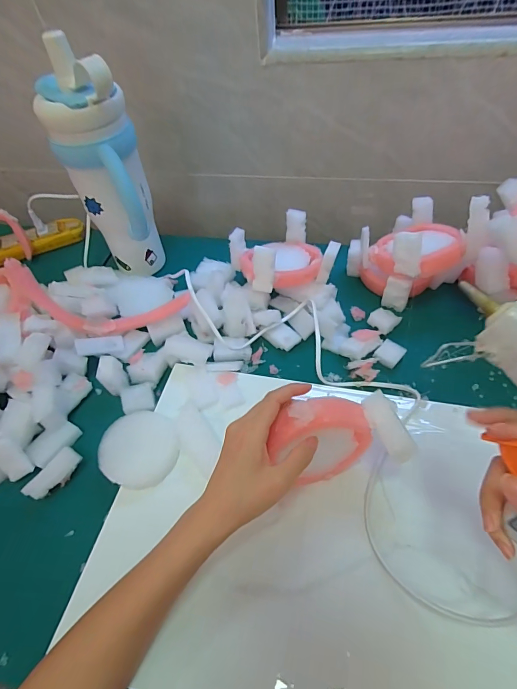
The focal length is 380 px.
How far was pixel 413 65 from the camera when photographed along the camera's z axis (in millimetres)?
520

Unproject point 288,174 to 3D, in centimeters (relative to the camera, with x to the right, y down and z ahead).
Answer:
(5.3, -30.6, 68.0)

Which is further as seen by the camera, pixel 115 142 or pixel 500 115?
pixel 500 115

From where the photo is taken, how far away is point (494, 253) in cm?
43.0

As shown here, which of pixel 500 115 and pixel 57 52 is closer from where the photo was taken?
pixel 57 52

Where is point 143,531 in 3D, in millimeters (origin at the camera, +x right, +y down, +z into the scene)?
(-112, 183, 369)

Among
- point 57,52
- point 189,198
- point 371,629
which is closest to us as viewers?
point 371,629

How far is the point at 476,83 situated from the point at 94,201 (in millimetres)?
541

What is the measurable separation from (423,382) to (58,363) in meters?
0.437

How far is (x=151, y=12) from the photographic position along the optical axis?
21.42 inches

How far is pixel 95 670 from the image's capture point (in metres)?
0.255

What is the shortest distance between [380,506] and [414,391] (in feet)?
0.447

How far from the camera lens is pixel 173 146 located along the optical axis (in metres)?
0.688

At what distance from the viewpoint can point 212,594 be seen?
31.7 cm

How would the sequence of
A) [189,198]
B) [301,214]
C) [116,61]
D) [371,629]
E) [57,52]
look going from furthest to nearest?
[189,198] → [116,61] → [301,214] → [57,52] → [371,629]

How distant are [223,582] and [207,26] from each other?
0.699 meters

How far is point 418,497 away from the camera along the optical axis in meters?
0.360

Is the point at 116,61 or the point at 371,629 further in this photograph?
the point at 116,61

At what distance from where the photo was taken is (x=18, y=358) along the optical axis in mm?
430

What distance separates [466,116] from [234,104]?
35.2 cm

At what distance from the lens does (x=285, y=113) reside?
23.73 inches

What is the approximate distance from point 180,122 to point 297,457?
619 millimetres

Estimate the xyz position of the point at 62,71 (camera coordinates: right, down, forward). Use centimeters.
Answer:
(-21.2, -29.5, 41.0)
